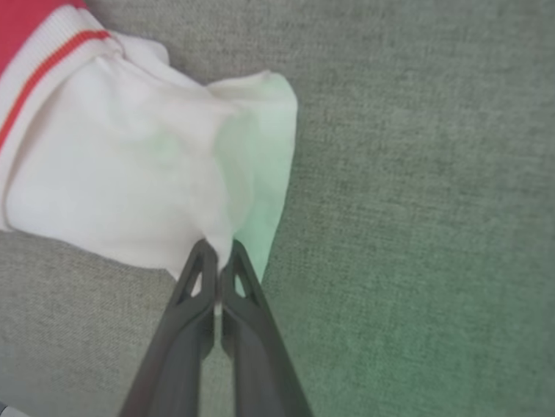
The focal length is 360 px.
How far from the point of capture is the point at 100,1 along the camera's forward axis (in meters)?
0.108

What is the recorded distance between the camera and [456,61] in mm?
97

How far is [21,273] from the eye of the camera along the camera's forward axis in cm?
13.3

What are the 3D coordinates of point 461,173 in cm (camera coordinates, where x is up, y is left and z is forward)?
(0.9, -4.8, 10.5)

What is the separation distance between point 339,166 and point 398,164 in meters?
0.015

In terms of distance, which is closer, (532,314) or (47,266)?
(532,314)

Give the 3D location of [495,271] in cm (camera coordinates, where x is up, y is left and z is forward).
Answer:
(-1.6, -5.7, 10.8)

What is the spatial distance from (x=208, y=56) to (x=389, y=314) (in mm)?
94

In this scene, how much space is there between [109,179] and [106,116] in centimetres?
1.9

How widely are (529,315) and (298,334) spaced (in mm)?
62

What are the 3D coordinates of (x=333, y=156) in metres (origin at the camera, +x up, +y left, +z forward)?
(0.015, -0.016, 0.108)

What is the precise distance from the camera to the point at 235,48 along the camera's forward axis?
4.15 inches

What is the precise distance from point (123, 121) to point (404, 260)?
0.089 meters

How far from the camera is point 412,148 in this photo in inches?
4.11

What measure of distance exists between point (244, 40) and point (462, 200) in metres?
0.074

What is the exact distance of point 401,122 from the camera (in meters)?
0.103

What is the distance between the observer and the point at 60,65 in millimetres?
93

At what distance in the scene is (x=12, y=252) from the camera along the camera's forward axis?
0.427ft

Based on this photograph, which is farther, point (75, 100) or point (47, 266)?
point (47, 266)

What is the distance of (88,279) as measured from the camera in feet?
0.423

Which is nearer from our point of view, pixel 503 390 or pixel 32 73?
pixel 32 73
